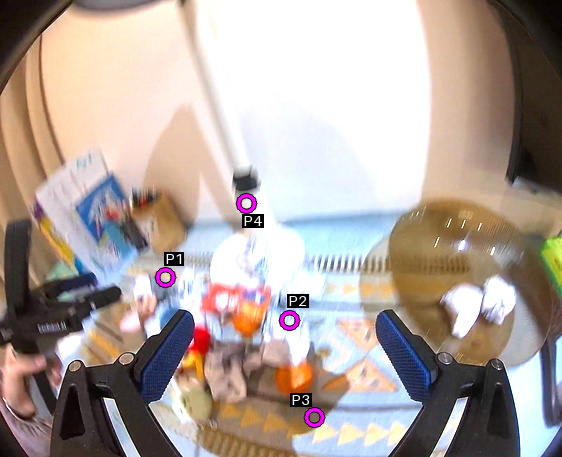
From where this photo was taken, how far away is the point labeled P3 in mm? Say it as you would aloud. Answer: One hundred seventy-seven millimetres
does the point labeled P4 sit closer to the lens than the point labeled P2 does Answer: Nope
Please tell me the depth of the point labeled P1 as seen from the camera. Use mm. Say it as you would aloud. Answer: Three hundred eighty-five millimetres
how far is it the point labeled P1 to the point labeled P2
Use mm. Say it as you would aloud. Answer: Two hundred ninety-two millimetres
